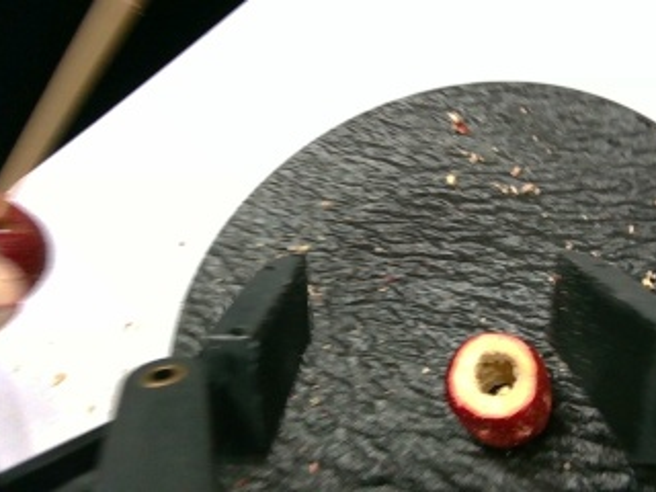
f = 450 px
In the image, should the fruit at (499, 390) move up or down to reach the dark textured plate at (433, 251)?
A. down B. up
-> B
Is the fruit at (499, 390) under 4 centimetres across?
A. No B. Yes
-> B
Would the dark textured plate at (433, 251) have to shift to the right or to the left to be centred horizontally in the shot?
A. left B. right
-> A
